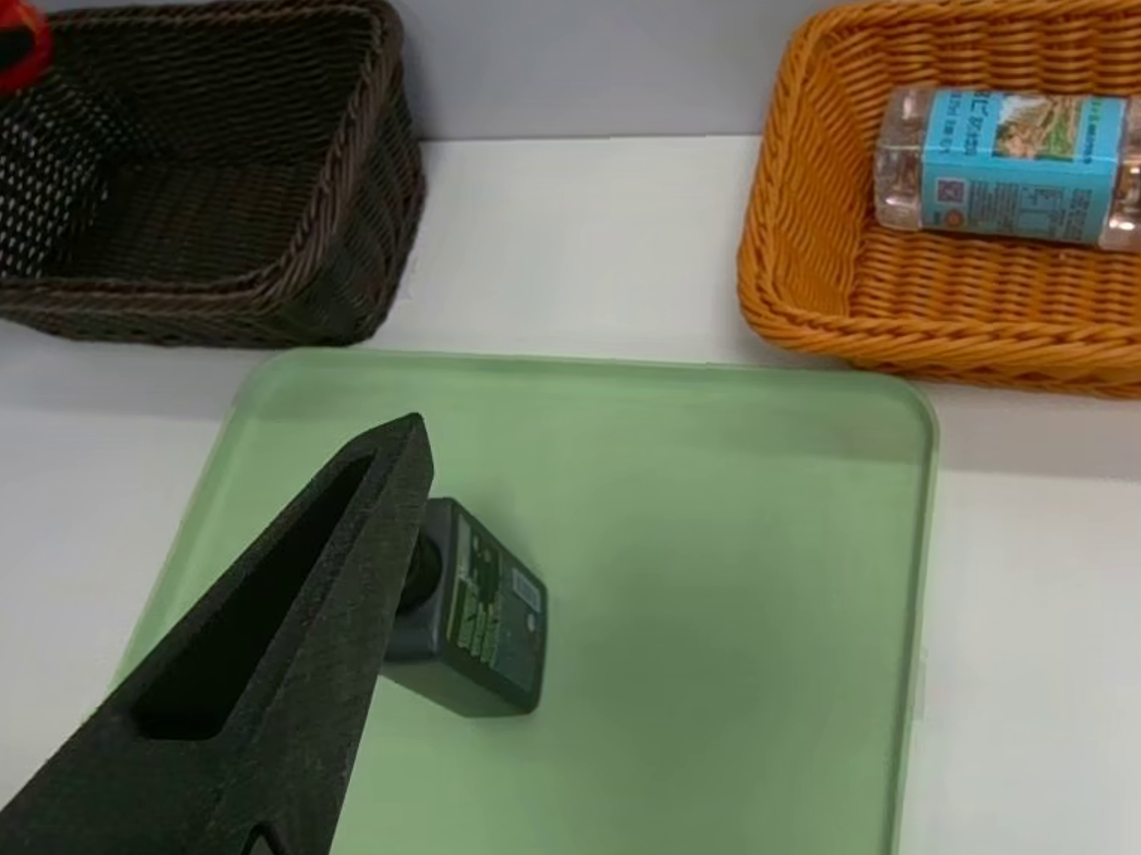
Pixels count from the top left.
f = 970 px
### I want to know how far the green tray is from the camera. Roughly is fine. Tell me briefly.
About 40 cm.

### Give your best guess for how wide the blue label is. Roughly is fine. Tell me briefly.
Maybe 8 cm.

### From the green tray at (649, 825), how far is the blue label at (1022, 148)? Roughly is fine. Answer in a sentence.
The distance is about 34 cm.

